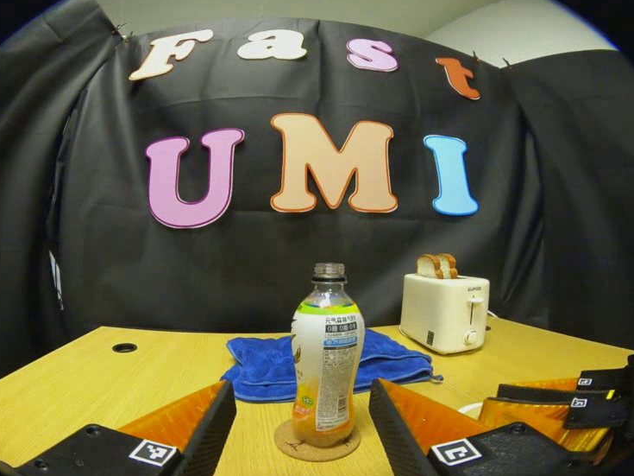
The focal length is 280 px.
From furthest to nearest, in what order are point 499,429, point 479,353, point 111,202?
point 111,202 > point 479,353 > point 499,429

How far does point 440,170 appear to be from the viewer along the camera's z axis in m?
0.77

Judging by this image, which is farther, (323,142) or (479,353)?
(323,142)

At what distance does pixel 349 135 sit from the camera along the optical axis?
2.390ft

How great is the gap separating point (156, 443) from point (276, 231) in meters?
0.63

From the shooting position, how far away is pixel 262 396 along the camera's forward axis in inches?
11.55

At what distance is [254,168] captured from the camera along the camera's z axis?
2.239ft

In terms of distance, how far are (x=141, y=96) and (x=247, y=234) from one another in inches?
25.89

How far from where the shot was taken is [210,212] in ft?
2.16

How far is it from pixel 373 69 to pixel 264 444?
43.32 inches

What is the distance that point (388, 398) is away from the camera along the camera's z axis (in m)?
0.11

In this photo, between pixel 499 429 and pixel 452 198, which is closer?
pixel 499 429

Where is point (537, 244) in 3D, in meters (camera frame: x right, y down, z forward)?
(0.766, 0.002, 0.732)

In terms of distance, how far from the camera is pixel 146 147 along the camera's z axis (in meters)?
0.65

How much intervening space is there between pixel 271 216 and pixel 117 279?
18.38 inches

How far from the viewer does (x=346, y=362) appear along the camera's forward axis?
18.7cm

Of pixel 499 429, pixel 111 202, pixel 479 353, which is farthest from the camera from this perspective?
pixel 111 202

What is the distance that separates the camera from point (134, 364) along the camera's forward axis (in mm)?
360

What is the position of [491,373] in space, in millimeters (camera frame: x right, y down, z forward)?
(285, 235, 326)

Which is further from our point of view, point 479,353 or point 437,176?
point 437,176

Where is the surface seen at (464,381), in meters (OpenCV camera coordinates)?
(0.227, 0.237, 0.320)

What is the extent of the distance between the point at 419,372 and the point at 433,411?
1.011ft

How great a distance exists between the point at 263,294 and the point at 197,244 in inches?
8.73
